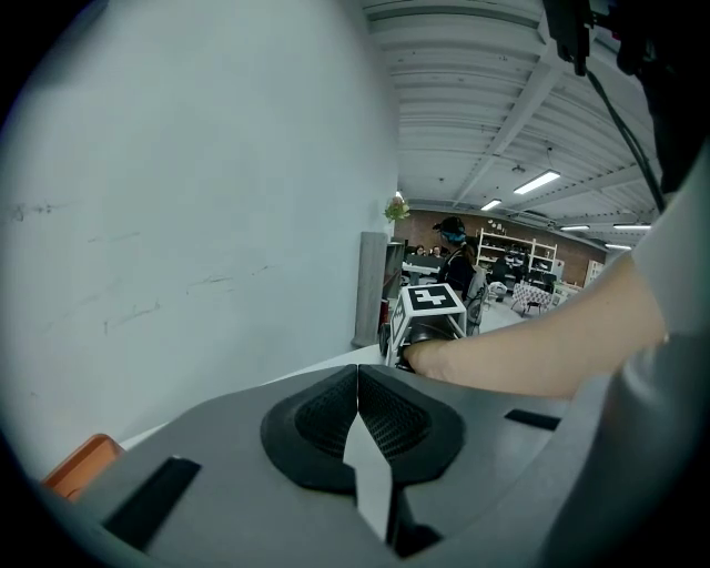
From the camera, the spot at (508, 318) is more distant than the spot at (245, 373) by 241.9 centimetres.
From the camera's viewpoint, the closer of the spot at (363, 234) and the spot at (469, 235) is the spot at (363, 234).
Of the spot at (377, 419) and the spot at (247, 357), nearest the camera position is the spot at (377, 419).
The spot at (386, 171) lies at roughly 111.6 centimetres from the camera.
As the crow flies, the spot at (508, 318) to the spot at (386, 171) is 368.8 centimetres.
